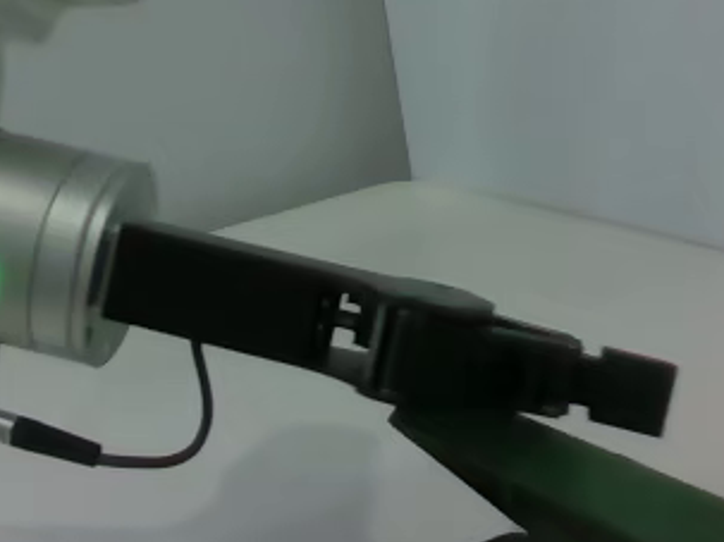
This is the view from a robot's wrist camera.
Q: How do the point at x=522, y=354 and the point at x=440, y=75 compare, which is closer to the camera?
A: point at x=522, y=354
Q: What distance separates the point at x=457, y=177 from the camera? Report lengths in centimetres. A rough figure will do. Just the number.
A: 88
Q: distance from camera to the point at x=481, y=120? Report lengths in centimetres. A rough figure will do. Just the number.
A: 84
Q: Checking: how far is the point at x=479, y=125 from my camera right now? Report lengths in centimetres. A rough figure will do. Just the number.
A: 84
Q: Work out how far the point at x=259, y=156 is from the camera's viewpoint. Report lengths in centimetres. A rough figure will do. Just the number.
A: 90
